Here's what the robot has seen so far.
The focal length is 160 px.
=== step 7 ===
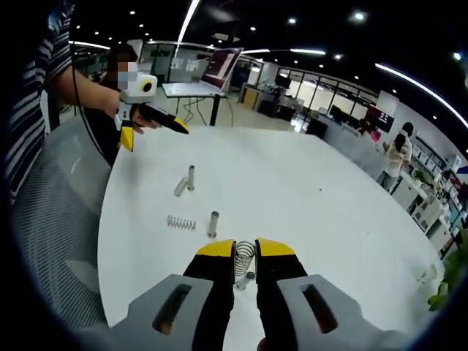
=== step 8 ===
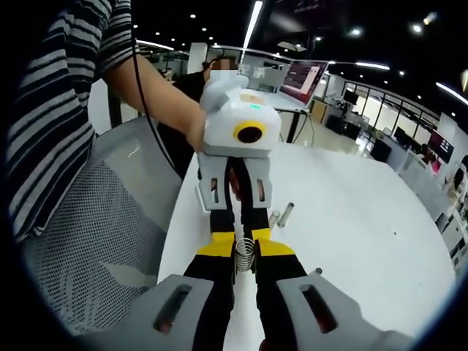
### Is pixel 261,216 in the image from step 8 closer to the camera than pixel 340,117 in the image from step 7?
yes

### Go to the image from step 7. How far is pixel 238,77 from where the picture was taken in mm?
5151 millimetres

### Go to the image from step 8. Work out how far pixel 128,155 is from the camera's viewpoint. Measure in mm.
207 millimetres

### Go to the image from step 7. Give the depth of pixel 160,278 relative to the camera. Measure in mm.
160 millimetres

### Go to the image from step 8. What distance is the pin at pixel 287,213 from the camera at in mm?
255 millimetres

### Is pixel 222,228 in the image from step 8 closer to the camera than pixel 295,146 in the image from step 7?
yes

